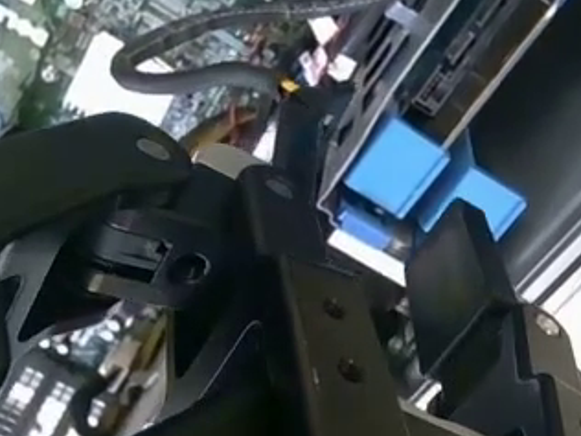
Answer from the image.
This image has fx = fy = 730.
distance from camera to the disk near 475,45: 0.201 meters.
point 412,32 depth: 0.236 meters.
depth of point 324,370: 0.081 meters.
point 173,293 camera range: 0.112 meters.
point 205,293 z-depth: 0.113 meters.
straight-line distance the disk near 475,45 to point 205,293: 0.125 meters.
